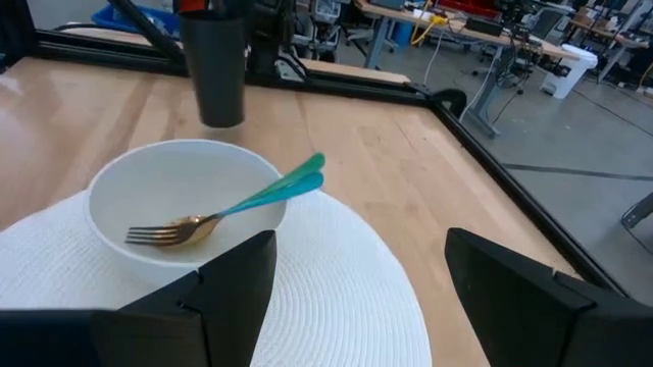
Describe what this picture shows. A gripper's black fingers reach over a wooden table where a white bowl holding gold-colored utensils with green and blue handles sits on a round white placemat, with a black cup behind it and a cluttered workspace in the background.
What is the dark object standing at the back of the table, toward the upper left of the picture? A black cup
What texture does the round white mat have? Fine curved ridges
Please compute the straight-line distance between the surface at 302,204 and the point located at 235,208. In centimetres, please. Roughly is fine. 11 centimetres
Which is closest to the camera between the surface at 523,75 and the point located at 235,208? the point located at 235,208
